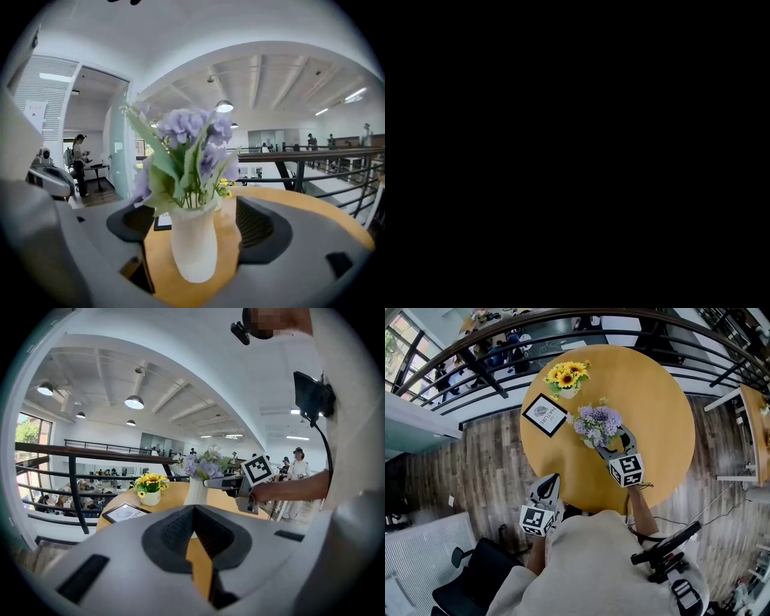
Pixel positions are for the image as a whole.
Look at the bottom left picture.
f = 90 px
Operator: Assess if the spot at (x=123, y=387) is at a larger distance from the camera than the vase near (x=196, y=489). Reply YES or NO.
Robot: YES.
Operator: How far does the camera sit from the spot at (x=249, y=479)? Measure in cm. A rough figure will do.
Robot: Roughly 20 centimetres from the viewpoint.
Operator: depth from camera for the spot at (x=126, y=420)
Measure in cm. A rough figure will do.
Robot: Around 428 centimetres.
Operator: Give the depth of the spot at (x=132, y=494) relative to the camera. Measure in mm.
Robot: 491 millimetres from the camera.
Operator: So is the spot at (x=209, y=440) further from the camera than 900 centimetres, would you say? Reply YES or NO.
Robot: NO.
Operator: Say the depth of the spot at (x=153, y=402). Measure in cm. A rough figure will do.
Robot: It's about 403 centimetres away.
